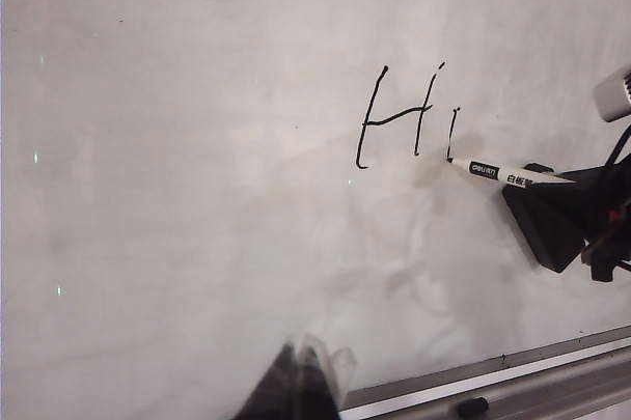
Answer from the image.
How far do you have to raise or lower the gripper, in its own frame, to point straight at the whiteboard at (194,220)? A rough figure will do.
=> down by 125 mm
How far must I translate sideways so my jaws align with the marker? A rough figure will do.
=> right by 149 mm
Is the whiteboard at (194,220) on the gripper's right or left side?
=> left
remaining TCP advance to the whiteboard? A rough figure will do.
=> approx. 228 mm
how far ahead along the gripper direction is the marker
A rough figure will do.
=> approx. 269 mm
